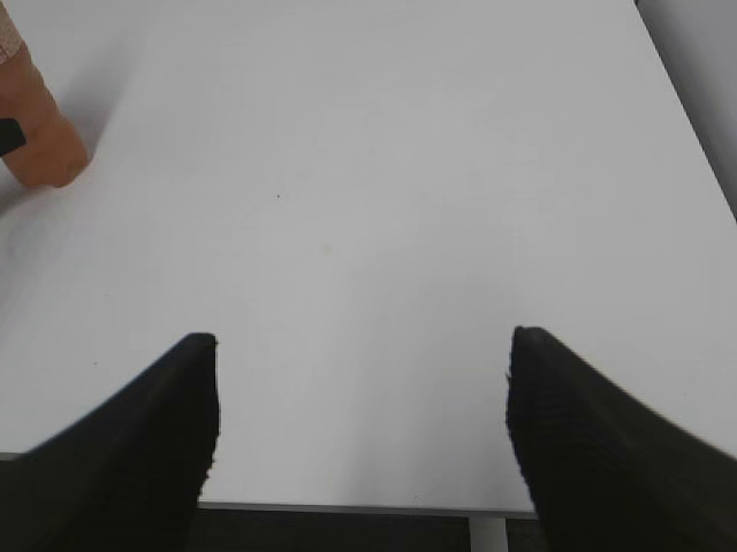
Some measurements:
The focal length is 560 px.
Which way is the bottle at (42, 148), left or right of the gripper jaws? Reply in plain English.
To center on the bottle at (42, 148), the arm must translate left.
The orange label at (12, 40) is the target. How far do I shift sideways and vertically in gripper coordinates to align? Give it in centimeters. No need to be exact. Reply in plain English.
In the gripper's frame, pointing the fingers straight at the orange label at (12, 40) calls for a shift of 23 cm left and 5 cm up.
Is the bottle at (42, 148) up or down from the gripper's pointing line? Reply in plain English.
For pointing at the bottle at (42, 148), the required vertical shift in the gripper frame is down.
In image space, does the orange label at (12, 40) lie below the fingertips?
No.
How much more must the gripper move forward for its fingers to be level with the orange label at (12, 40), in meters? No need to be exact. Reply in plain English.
Counting only the direction the gripper points, the orange label at (12, 40) is ahead of the jaw tips by 0.32 m.
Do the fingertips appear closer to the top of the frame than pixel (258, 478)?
Yes.
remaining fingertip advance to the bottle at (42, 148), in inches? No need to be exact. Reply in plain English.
The remaining forward travel before the fingers are even with the bottle at (42, 148) is 13 in.
